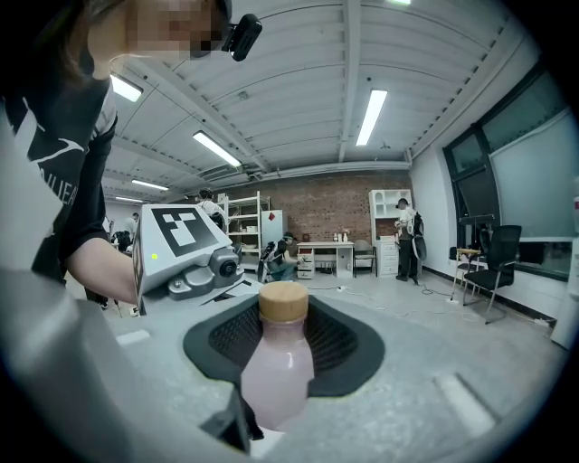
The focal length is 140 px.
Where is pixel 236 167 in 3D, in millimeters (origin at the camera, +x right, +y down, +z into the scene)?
(-1256, -1445, 3093)

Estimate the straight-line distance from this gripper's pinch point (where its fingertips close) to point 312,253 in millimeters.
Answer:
2861

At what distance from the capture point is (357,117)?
1.73m

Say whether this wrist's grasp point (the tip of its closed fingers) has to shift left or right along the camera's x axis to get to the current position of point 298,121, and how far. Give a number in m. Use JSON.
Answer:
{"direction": "right", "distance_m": 0.192}

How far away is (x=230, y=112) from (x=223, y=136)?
2.017 ft

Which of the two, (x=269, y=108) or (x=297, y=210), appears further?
(x=297, y=210)

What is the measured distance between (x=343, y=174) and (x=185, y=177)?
4429 mm

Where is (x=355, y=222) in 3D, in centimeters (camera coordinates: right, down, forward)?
(160.3, -8.7, 306.4)

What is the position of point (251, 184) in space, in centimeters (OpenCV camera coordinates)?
(-107.0, -121.5, 382.0)

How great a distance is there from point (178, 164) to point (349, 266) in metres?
4.70

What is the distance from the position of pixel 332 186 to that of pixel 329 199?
0.33 meters

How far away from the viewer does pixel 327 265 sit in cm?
308.9

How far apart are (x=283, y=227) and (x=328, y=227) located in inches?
43.48

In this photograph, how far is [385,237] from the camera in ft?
9.02

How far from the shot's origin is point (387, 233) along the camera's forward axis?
2.79 meters

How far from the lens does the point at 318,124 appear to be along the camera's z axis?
1991 mm

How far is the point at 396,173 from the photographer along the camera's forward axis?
2.78 metres

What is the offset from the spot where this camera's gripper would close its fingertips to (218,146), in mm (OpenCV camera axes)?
(-1132, -1379, 1813)

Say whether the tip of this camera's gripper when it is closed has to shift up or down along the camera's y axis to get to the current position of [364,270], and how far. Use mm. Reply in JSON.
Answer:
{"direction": "down", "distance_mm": 986}

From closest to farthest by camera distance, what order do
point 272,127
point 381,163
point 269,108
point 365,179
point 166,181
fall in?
point 269,108 → point 272,127 → point 381,163 → point 365,179 → point 166,181

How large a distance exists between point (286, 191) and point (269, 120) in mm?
1847

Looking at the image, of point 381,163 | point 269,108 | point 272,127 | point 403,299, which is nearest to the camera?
point 403,299

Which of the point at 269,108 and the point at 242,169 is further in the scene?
the point at 242,169

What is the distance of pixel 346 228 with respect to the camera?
10.233 feet

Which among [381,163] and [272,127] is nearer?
[272,127]

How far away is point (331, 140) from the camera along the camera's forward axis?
2419mm

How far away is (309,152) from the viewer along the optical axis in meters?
2.90
